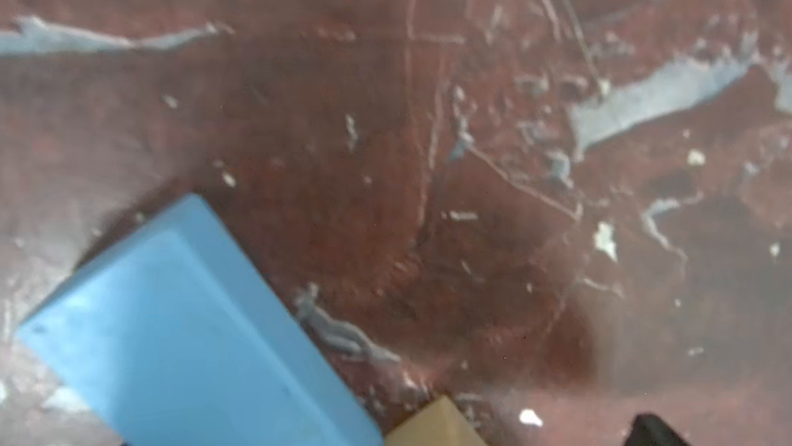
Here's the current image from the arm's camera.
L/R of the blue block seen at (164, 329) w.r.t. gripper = left
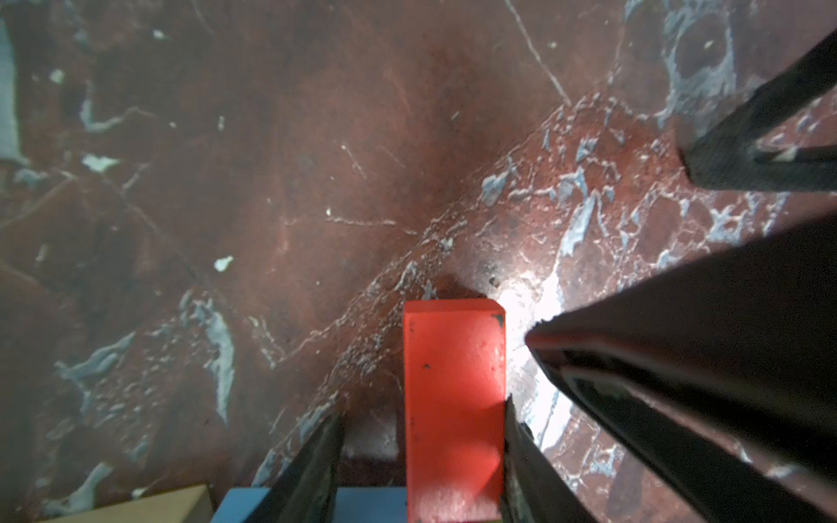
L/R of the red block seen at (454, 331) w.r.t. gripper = right
